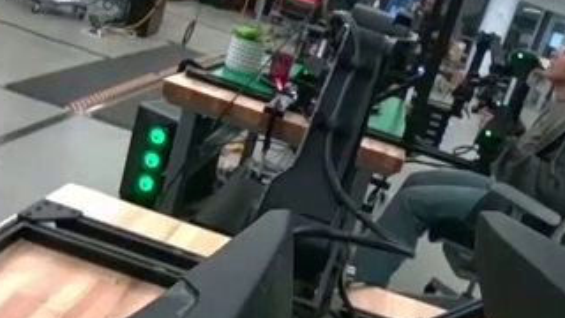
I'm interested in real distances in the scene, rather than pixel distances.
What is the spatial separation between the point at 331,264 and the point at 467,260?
1.484 m

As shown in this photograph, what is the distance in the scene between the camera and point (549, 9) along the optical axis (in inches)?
196.59

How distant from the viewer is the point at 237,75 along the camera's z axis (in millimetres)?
2120

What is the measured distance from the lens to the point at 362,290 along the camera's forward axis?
2.874ft

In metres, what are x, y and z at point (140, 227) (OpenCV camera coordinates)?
(-0.208, 0.100, 0.883)

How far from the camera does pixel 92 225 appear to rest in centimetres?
84.0

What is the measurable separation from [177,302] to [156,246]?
0.790 m

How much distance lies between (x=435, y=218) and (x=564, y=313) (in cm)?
208.0

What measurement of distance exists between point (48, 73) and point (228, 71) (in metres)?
2.658

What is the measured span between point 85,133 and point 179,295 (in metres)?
3.629

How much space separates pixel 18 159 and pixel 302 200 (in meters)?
2.673

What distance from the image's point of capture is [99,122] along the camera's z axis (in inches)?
146.82

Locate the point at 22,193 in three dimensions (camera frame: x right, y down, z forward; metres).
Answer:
(-1.161, 0.152, 2.721)

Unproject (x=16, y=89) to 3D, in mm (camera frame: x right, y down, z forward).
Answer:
(-1713, -459, 3911)

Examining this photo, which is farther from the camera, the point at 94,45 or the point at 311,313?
the point at 94,45

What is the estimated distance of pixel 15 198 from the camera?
8.710 feet

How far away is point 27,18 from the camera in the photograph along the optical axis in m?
5.525

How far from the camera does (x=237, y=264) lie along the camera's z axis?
0.082 meters

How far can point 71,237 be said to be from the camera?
0.802 meters
